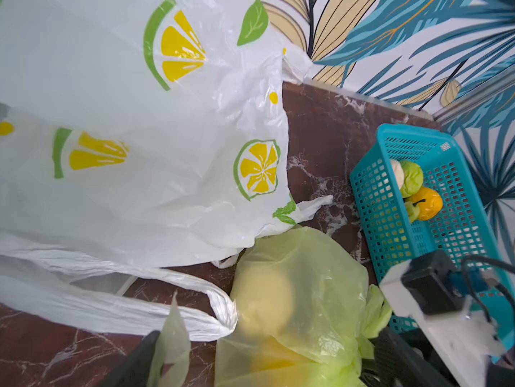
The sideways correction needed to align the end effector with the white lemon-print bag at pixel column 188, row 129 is 77 millimeters to the left.
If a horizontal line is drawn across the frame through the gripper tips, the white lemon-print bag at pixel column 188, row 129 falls above it.
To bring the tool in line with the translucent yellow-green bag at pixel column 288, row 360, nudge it right.
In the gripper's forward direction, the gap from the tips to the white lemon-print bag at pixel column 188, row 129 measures 169 millimeters.
